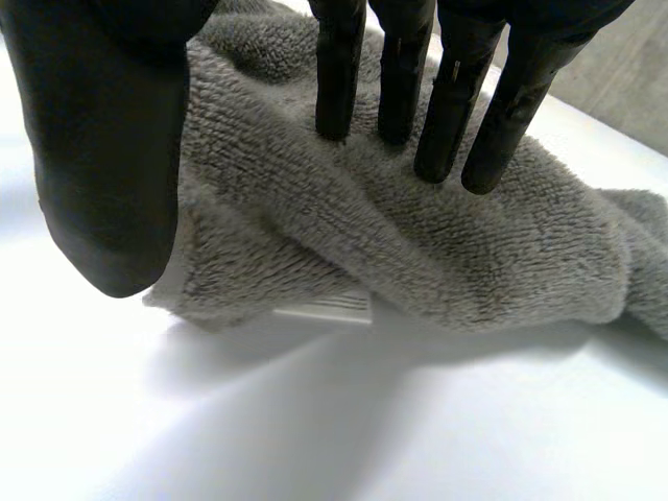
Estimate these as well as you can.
### Can you tell me which is farther away, the point at (227, 468) or the point at (238, 340)? Use a full sentence.
Of the point at (227, 468) and the point at (238, 340), the more distant from the viewpoint is the point at (238, 340).

### What's the depth of the point at (136, 337) in this frame, in cm? No need to be exact. Use a full sentence.
From where the picture was taken, the point at (136, 337) is about 16 centimetres away.

### Please estimate how far the point at (403, 425) lies from the point at (136, 337). Report lengths in cm. No need to be exact. Use a full sentence.
As the crow flies, the point at (403, 425) to the point at (136, 337) is 11 centimetres.

### How much deeper does the point at (360, 316) sit in the image than the point at (403, 425), in cm? No need to be exact. Answer in a sentence.
The distance from the camera to the point at (360, 316) minus the distance to the point at (403, 425) comes out to 3 centimetres.

### From where the camera sits, does the point at (664, 388) lie nearer than the point at (152, 372)? Write 1 for yes and 0 for no.
0

